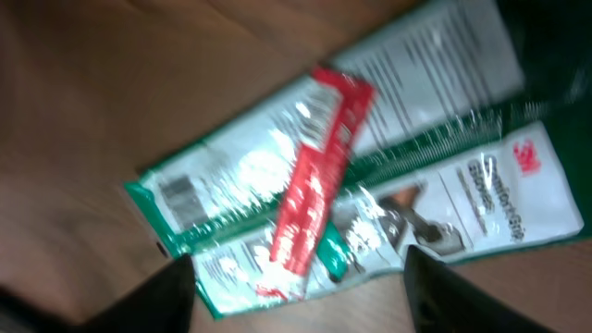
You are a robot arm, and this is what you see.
1. Imagine someone sliding the red strip at pixel (314, 185) over to the blurred green-and-white packet at pixel (444, 185). Right or left, in the image?
Right.
2. After the gripper moves 10 centimeters in its pointing direction, are the fingertips short of the point level with the blurred green-and-white packet at pixel (444, 185)?
Nope.
